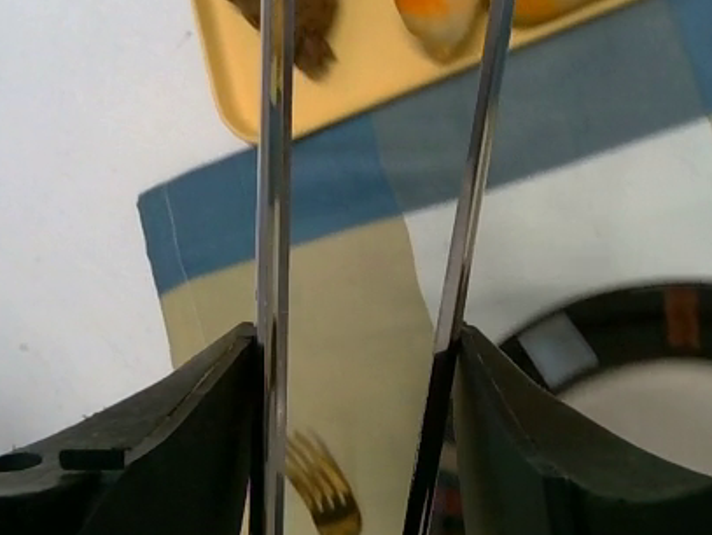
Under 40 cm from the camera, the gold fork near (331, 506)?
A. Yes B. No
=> A. Yes
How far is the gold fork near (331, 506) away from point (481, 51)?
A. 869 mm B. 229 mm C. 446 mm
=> B. 229 mm
